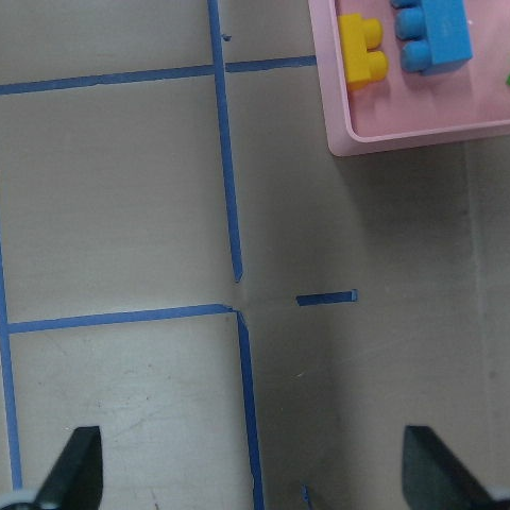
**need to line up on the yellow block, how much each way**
Move 0.12 m right and 0.23 m up to align with the yellow block.

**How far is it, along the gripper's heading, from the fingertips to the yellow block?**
0.33 m forward.

